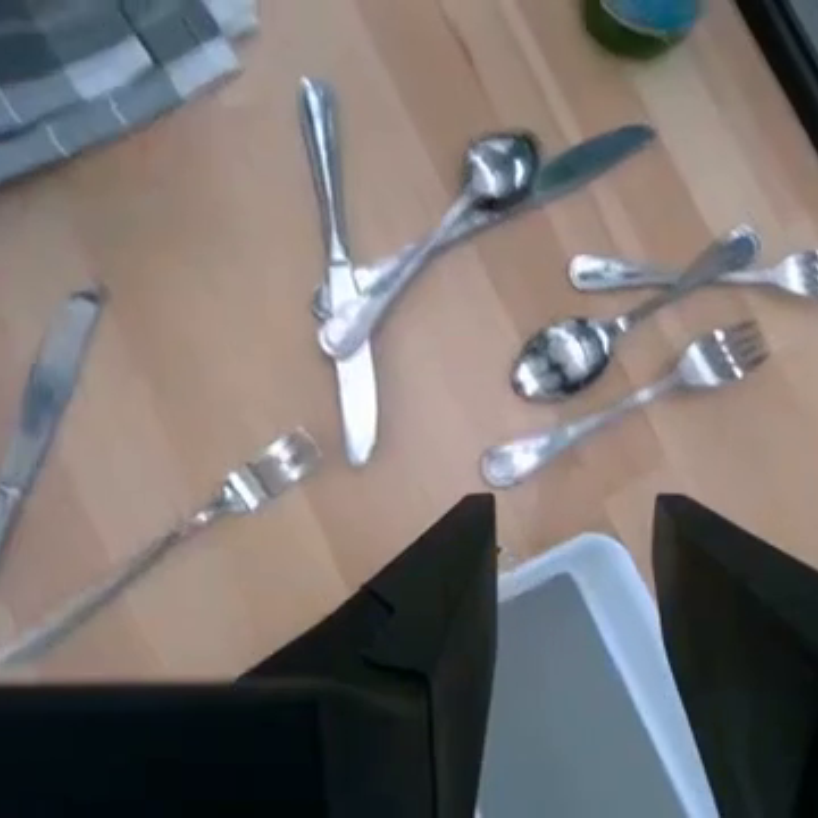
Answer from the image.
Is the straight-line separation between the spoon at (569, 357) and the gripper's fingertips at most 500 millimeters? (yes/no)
yes
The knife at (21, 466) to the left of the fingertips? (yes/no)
yes
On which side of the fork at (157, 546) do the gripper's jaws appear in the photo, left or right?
right
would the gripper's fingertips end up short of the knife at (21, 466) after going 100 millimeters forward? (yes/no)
yes
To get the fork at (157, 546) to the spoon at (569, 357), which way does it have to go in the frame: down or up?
up
